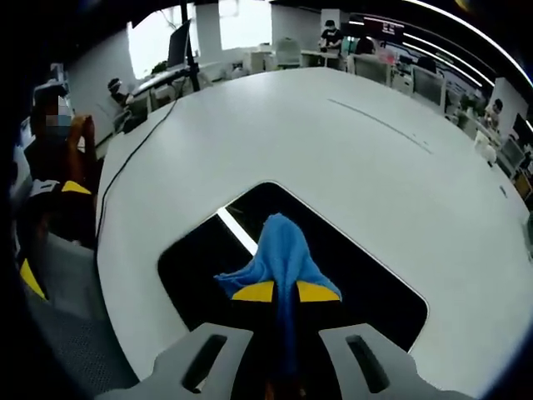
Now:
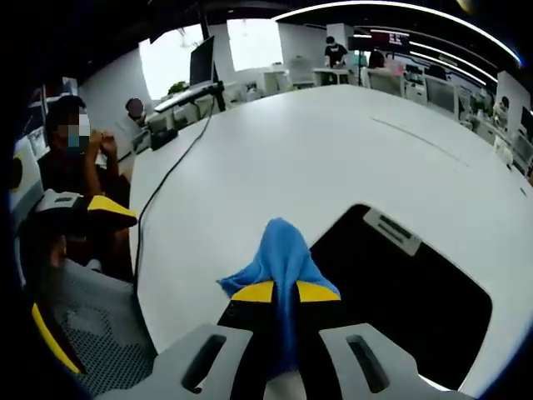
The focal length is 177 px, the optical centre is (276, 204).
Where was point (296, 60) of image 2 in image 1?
[285, 42]
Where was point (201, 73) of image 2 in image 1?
[176, 57]
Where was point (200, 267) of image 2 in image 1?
[137, 233]
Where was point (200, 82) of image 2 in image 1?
[175, 65]
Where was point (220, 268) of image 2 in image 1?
[149, 234]
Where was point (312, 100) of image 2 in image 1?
[278, 82]
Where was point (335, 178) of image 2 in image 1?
[258, 158]
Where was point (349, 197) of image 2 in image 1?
[264, 175]
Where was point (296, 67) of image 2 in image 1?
[283, 49]
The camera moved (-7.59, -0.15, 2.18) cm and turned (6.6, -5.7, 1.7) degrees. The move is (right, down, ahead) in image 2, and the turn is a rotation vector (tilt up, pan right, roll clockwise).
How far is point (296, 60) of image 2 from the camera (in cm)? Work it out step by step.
In image 1: (285, 42)
Lens distortion: too large to triangulate
Depth by eye ≈ 257.6 cm
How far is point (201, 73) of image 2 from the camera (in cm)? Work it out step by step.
In image 1: (176, 57)
Lens distortion: too large to triangulate
Depth by eye ≈ 58.4 cm
